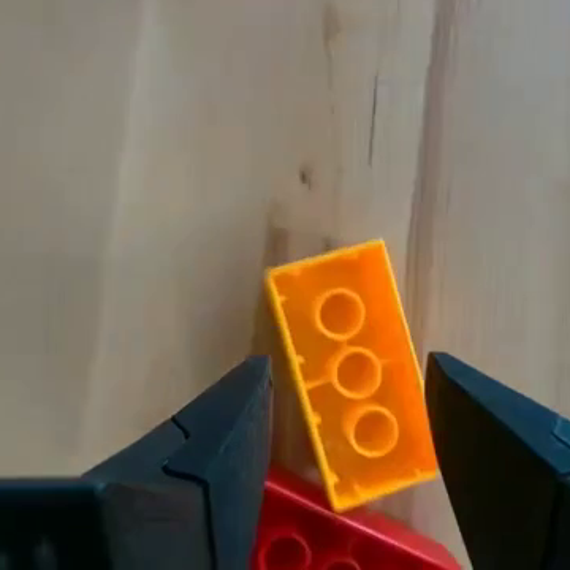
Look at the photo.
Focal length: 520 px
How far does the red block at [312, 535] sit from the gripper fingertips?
about 50 mm

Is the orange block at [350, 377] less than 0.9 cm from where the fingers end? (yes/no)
no

